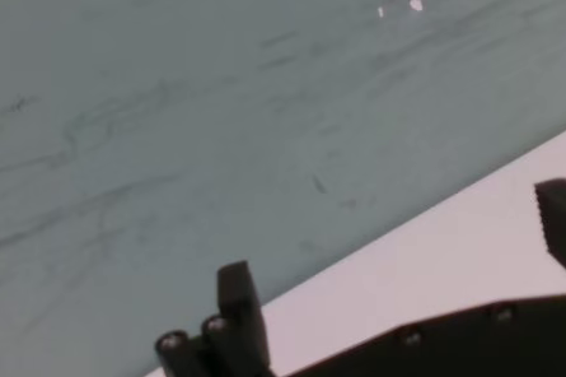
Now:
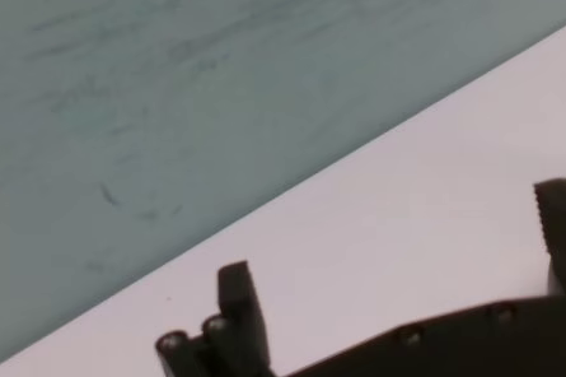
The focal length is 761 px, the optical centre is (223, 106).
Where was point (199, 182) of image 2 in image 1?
[391, 177]
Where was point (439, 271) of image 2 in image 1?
out of view
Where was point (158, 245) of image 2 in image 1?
[358, 230]
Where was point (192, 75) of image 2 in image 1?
[386, 84]
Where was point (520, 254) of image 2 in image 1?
out of view
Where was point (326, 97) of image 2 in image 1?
[500, 104]
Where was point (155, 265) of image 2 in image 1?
[355, 247]
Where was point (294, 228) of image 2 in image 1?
[482, 217]
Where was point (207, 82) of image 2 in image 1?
[399, 89]
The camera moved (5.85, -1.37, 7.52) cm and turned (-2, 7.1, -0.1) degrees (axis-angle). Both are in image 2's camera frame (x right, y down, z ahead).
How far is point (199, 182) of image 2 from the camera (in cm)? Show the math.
Same point in image 1: (391, 177)
Lens distortion: small
Without the rotation = (391, 177) rotated by (2, -7.1, 0.1) degrees = (294, 149)
Parallax in x = 294 - 199 = 95 px
Pixels from centre = 294 - 223 = 71 px
Depth = (focal length * move right - pixels from centre * move ahead) / parallax = (761 * 5.85 - 71 * 7.52) / 95 = (4451.85 - 533.92) / 95 = 3917.93 / 95 = 41.2 cm
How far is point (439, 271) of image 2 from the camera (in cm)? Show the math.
Same point in image 1: out of view, so can't triangulate
Depth ≈ 31.5 cm
